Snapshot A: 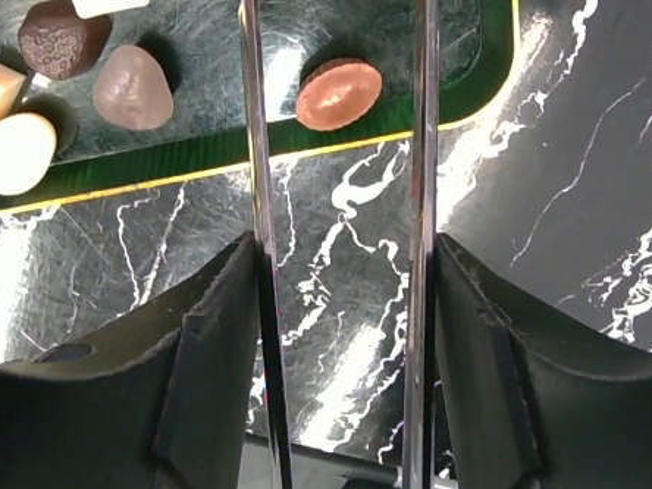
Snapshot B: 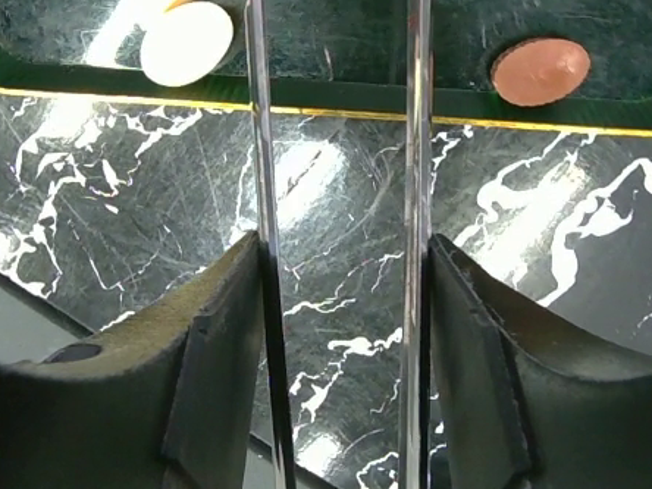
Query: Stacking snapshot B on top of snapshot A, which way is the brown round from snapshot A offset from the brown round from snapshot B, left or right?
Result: left
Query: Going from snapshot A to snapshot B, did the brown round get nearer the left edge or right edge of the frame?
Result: right edge
